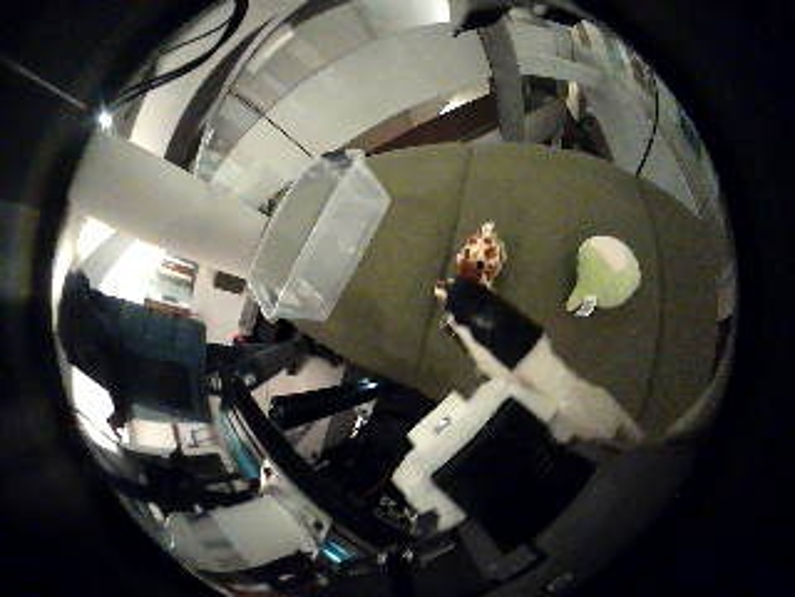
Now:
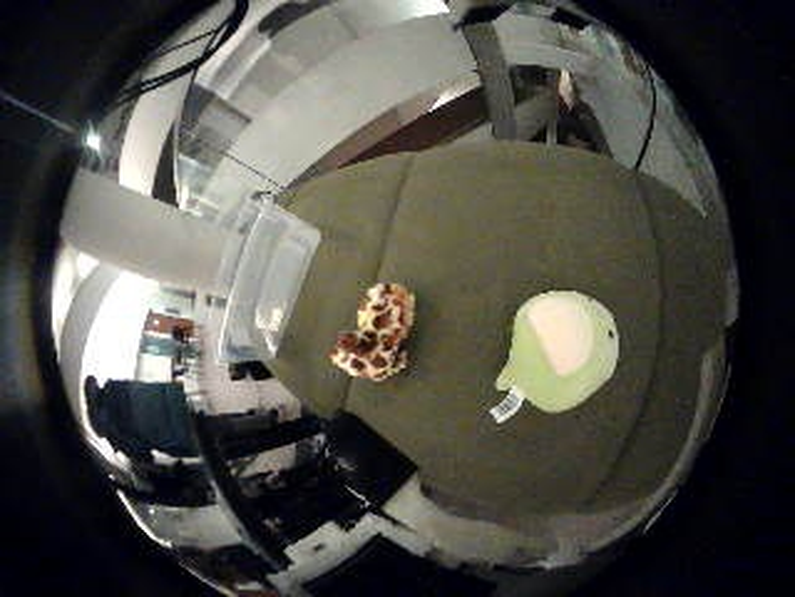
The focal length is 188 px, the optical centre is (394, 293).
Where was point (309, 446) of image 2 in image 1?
[350, 420]
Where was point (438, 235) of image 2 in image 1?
[507, 202]
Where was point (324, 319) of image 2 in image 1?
[399, 272]
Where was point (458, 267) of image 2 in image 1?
[526, 225]
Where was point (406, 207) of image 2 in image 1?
[475, 182]
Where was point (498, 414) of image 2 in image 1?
[583, 310]
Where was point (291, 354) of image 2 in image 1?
[353, 311]
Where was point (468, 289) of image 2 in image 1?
[536, 240]
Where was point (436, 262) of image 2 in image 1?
[508, 221]
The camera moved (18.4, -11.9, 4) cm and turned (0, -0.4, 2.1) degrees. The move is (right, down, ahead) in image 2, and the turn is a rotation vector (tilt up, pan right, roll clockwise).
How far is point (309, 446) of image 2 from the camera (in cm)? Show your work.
In image 1: (350, 420)
Lens distortion: too large to triangulate
Depth by eye ≈ 53.5 cm
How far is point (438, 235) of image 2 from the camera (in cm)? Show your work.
In image 1: (507, 202)
Lens distortion: too large to triangulate
Depth by eye ≈ 34.2 cm
